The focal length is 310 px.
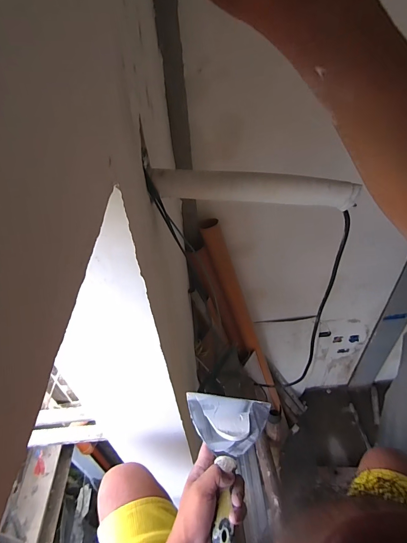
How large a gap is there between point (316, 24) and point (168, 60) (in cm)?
107.7

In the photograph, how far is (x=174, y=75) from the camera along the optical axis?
44.01 inches

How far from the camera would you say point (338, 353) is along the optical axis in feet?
8.57

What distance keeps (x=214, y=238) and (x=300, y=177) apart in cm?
105.9

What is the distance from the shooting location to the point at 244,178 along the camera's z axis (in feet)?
1.70

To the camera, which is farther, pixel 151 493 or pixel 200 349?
pixel 200 349

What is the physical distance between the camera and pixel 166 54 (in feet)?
3.48

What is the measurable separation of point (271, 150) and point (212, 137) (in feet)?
0.84

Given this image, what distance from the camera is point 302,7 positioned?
0.622ft

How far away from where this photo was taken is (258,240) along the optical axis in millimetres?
1609

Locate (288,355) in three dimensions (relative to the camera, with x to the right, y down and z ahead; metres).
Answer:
(0.617, 0.613, 2.249)

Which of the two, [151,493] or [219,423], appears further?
[151,493]

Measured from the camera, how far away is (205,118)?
49.58 inches

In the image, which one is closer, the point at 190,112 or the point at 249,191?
the point at 249,191

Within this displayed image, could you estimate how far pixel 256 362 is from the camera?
6.545 feet

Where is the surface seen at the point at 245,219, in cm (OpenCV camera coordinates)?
(21.4, -26.3, 155.7)

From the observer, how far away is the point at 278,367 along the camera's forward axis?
2347 millimetres

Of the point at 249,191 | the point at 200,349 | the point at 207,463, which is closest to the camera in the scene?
the point at 207,463

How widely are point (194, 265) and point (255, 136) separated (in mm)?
695

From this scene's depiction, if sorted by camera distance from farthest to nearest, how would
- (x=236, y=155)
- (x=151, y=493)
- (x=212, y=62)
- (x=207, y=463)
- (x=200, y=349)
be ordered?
(x=200, y=349), (x=236, y=155), (x=212, y=62), (x=151, y=493), (x=207, y=463)

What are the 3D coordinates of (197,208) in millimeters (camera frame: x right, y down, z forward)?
(-32, -320, 1555)

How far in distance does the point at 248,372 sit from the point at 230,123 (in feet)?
4.74

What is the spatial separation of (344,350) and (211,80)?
2.27 m
